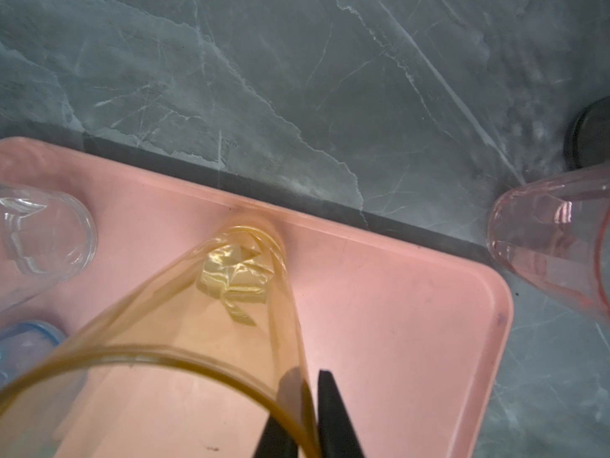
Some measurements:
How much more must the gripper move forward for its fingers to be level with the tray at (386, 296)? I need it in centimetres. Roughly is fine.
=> 11 centimetres.
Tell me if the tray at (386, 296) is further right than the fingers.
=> Yes.
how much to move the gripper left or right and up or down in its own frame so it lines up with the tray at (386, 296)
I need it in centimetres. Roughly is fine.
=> Right 6 centimetres and down 5 centimetres.
